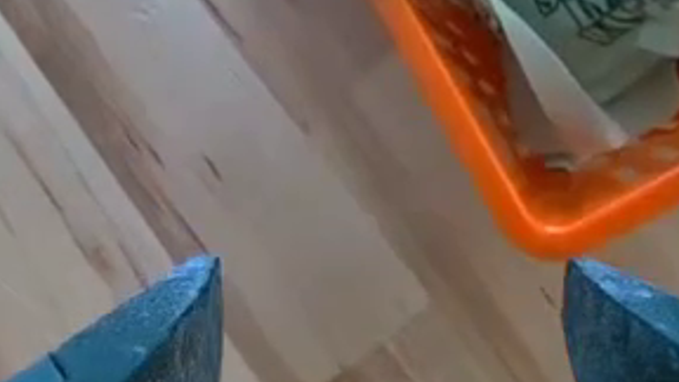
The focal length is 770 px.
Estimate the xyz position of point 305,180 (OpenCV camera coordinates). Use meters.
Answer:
(-0.008, -0.003, 0.179)

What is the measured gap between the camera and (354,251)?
0.575 ft

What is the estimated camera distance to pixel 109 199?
0.623 ft

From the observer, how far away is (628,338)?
0.286 feet

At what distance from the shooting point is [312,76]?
0.179m

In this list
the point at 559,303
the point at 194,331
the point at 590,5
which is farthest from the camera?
the point at 559,303

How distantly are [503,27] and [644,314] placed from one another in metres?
0.051

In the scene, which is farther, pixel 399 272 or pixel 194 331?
pixel 399 272

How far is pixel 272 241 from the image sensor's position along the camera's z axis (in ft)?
0.590

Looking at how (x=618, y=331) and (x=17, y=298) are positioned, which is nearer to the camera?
(x=618, y=331)

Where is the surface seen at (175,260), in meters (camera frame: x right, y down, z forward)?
(-0.040, 0.017, 0.185)

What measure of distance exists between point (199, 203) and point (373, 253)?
0.044 m

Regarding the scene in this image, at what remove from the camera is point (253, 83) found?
182 mm

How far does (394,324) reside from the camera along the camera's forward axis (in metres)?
0.172

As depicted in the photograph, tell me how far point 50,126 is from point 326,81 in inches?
2.90

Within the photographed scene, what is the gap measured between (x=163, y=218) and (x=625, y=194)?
11.4 cm

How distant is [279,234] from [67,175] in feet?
0.192

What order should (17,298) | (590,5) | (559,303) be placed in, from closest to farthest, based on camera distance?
(590,5) → (559,303) → (17,298)

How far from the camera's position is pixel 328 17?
0.586ft

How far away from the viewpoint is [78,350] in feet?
0.251

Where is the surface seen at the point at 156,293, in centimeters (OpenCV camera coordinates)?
(-2.2, 1.2, 9.3)

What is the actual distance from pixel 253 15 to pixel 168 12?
0.022 metres

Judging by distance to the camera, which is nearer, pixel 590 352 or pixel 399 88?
pixel 590 352
